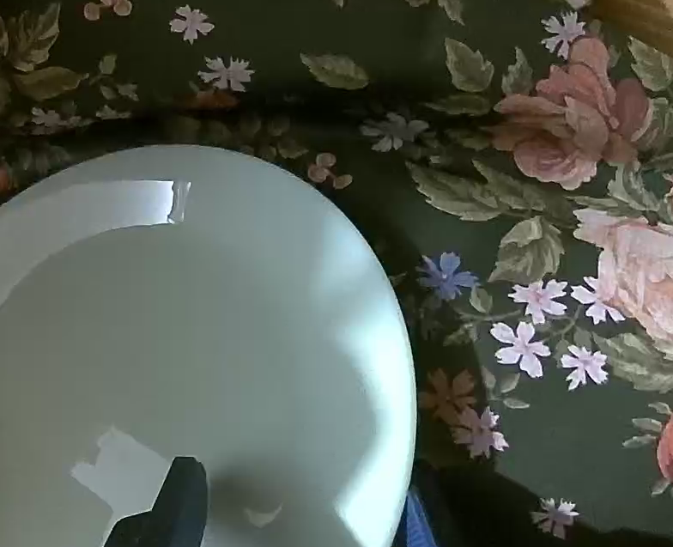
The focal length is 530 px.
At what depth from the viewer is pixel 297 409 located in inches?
4.63

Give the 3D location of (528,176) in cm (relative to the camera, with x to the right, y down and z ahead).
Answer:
(5.6, -3.0, 14.8)

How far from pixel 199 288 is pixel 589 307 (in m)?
0.102

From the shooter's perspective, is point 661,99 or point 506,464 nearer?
point 506,464

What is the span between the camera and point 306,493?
4.18 inches

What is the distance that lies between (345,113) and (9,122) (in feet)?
0.479

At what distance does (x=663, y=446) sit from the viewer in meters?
0.101

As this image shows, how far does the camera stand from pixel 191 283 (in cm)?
14.1

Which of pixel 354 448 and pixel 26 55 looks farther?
pixel 26 55

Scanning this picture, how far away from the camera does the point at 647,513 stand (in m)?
0.093

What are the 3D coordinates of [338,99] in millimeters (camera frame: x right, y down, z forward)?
(1, -57, 168)

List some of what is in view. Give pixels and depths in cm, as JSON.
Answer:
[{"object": "dark floral cloth", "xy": [293, 35], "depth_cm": 15.1}, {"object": "pale green plate", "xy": [172, 361], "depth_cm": 13.1}]

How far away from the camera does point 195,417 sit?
0.123m

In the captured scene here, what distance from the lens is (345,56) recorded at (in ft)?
0.511

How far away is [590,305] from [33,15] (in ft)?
0.635

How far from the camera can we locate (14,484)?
0.125 m

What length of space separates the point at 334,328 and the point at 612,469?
0.072 meters

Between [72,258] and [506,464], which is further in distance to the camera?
[72,258]
